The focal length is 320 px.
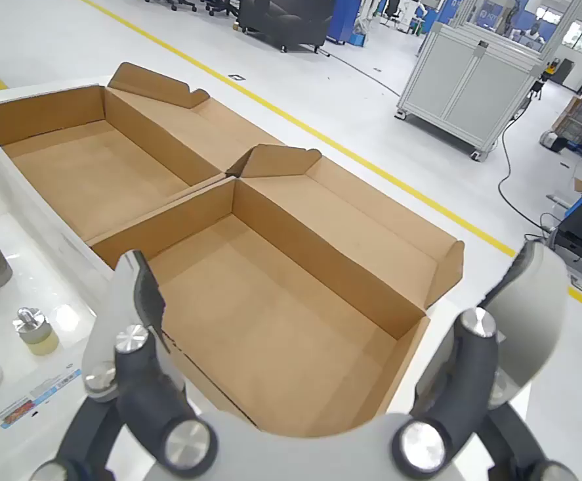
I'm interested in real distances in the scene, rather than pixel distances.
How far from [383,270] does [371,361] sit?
0.390 feet

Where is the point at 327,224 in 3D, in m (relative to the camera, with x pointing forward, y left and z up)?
(0.469, -0.052, 0.023)

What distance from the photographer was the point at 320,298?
44.0cm

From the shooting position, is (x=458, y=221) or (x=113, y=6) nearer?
(x=458, y=221)

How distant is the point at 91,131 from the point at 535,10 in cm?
378.9

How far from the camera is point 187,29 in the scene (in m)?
3.229

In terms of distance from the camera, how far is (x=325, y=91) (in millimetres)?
2956

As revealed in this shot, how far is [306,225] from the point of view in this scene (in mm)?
434

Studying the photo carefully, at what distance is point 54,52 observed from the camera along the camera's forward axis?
83.20 inches

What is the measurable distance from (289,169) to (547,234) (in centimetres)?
235.9

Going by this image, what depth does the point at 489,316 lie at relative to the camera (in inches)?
3.18

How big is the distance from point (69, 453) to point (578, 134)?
5.341 meters

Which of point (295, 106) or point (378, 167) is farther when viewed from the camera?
point (295, 106)

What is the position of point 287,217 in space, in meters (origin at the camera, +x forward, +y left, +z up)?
(0.448, 0.007, 0.032)

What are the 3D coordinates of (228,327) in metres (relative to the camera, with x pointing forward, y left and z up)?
(0.383, 0.076, -0.103)

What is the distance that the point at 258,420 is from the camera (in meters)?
0.319

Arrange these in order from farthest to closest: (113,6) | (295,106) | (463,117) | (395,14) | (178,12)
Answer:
1. (395,14)
2. (178,12)
3. (113,6)
4. (463,117)
5. (295,106)

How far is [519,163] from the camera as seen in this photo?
296.0 cm

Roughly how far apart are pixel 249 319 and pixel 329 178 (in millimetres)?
351

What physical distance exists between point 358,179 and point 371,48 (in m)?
6.077

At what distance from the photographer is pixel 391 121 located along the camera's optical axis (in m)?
2.851

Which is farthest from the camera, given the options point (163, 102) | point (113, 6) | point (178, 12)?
point (178, 12)

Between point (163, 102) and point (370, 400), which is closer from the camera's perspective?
point (370, 400)
